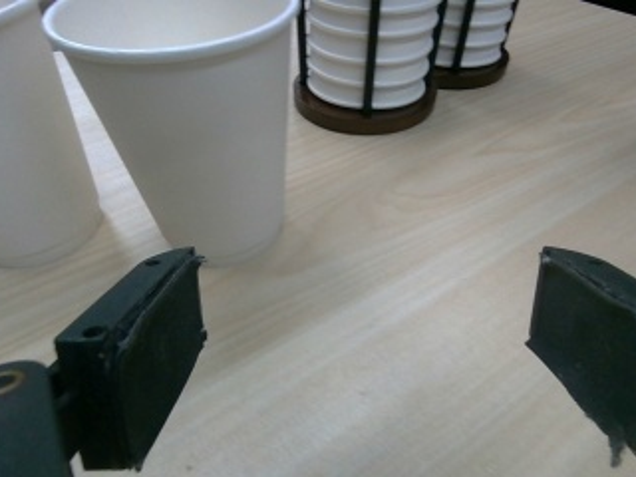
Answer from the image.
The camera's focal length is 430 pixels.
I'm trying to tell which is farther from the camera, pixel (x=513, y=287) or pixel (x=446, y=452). pixel (x=513, y=287)
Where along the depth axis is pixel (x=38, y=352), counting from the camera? ~17.7 centimetres
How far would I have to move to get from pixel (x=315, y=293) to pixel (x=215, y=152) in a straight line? ~7.8 centimetres
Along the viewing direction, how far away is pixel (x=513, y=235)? ~22.4 centimetres
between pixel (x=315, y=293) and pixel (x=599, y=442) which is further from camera pixel (x=315, y=293)
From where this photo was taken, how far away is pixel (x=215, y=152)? ~15.9 centimetres
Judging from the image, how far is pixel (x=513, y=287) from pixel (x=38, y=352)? ~20.8 centimetres
